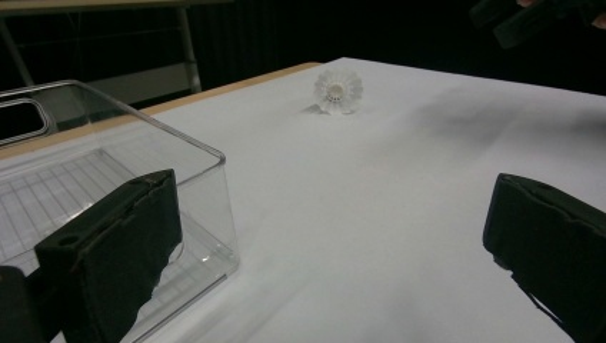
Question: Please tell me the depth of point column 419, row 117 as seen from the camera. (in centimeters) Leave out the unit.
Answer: 40.6

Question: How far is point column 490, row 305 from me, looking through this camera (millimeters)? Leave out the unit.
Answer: 174

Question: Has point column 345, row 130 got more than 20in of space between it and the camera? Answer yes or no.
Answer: no

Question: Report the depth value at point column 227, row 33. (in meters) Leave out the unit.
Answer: 1.959

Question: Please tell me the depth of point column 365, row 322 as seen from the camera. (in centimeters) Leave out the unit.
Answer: 16.6

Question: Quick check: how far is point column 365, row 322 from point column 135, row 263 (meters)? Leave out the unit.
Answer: 0.135

